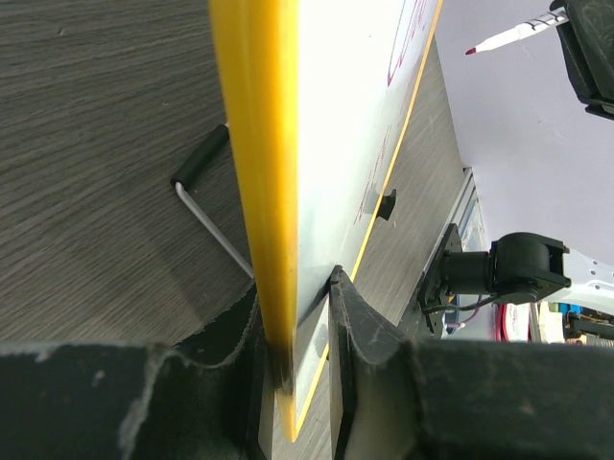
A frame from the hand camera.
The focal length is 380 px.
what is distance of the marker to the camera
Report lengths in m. 0.251
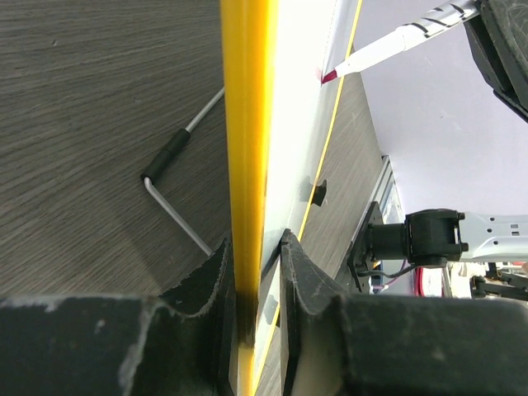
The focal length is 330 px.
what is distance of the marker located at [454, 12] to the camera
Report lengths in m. 0.129
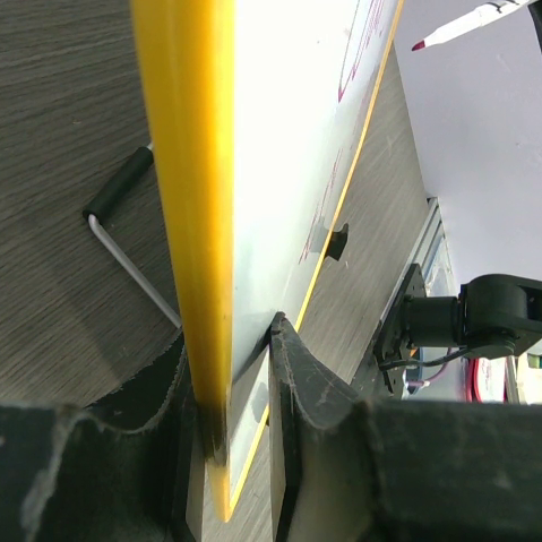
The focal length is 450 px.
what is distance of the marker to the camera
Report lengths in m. 0.231
